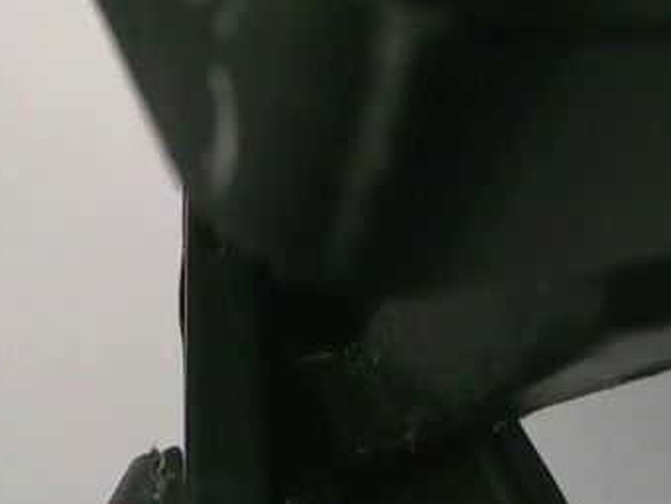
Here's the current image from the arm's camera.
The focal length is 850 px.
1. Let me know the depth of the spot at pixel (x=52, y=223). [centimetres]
The camera is 44.4 centimetres from the spot at pixel (x=52, y=223).
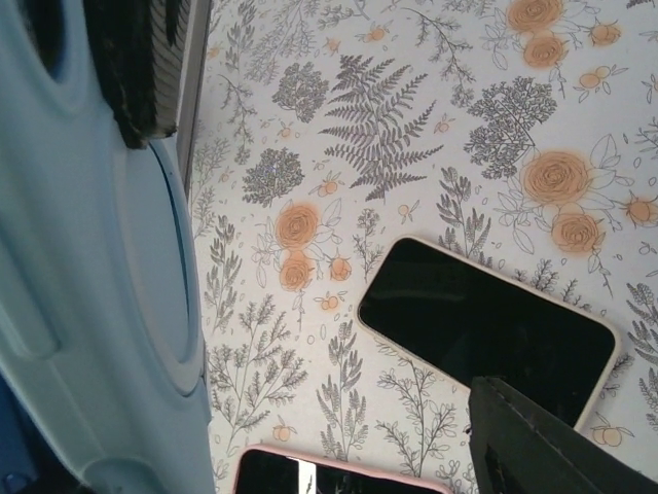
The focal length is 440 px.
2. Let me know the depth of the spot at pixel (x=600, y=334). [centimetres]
The camera is 24.7 centimetres from the spot at pixel (x=600, y=334).
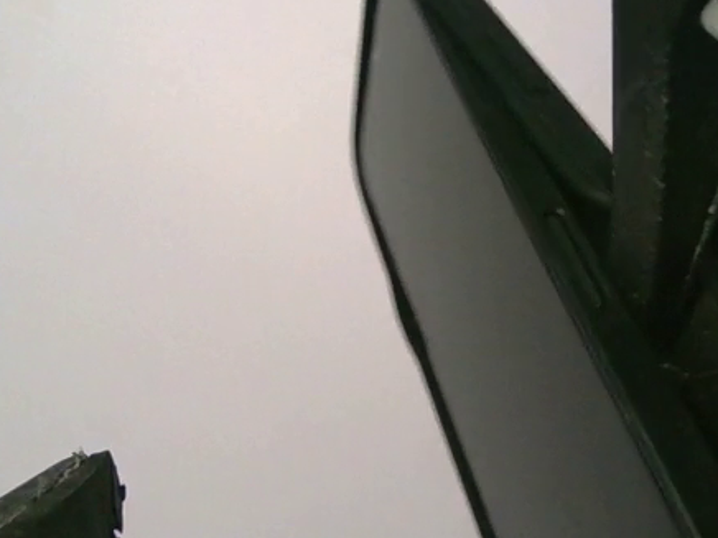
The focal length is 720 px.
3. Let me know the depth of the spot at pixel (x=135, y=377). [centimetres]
The camera is 45.5 centimetres from the spot at pixel (x=135, y=377).
